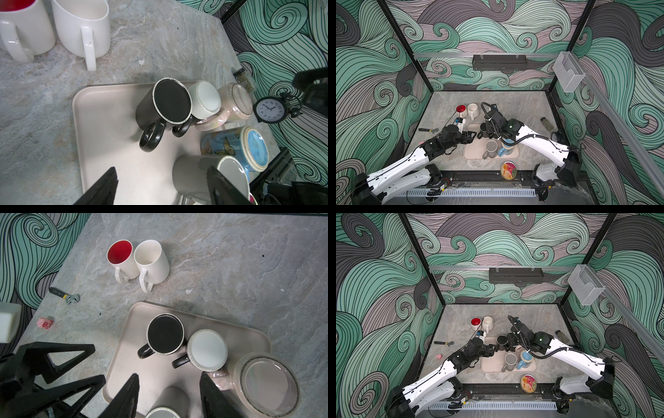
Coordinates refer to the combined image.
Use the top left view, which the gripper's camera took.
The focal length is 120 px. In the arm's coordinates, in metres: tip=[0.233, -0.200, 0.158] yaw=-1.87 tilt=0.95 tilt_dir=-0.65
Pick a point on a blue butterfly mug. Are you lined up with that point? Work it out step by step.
Blue butterfly mug: pixel (234, 147)
Where the gripper would land if it went straight down: (126, 164)
Offset right in the image ≈ 0.193 m
Offset up in the image ≈ 0.027 m
Image right, in the arm's axes = (cos(yaw), sin(yaw)) = (cos(-1.87), sin(-1.87)) = (-0.295, -0.956)
Image up, in the arm's axes = (-sin(yaw), cos(yaw)) = (0.956, -0.295)
Move = offset right × image right + offset up × image up = 0.193 × (-0.295, -0.956) + 0.027 × (0.956, -0.295) = (-0.031, -0.192) m
Target = tip + move = (0.233, -0.200) + (-0.031, -0.192) = (0.202, -0.392) m
Distance to move = √((-0.031)² + (-0.192)²) = 0.194 m
Lined up (within 0.02 m)? 0.194 ≥ 0.02, so no
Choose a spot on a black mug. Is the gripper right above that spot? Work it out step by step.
Black mug: pixel (172, 101)
Where the gripper would land if it went straight down: (126, 164)
Offset right in the image ≈ 0.047 m
Offset up in the image ≈ 0.091 m
Image right, in the arm's axes = (cos(yaw), sin(yaw)) = (cos(-1.87), sin(-1.87)) = (-0.295, -0.956)
Image up, in the arm's axes = (-sin(yaw), cos(yaw)) = (0.956, -0.295)
Move = offset right × image right + offset up × image up = 0.047 × (-0.295, -0.956) + 0.091 × (0.956, -0.295) = (0.073, -0.072) m
Target = tip + move = (0.233, -0.200) + (0.073, -0.072) = (0.306, -0.272) m
Distance to move = √(0.073² + (-0.072)²) = 0.103 m
Lined up (within 0.02 m)? 0.103 ≥ 0.02, so no
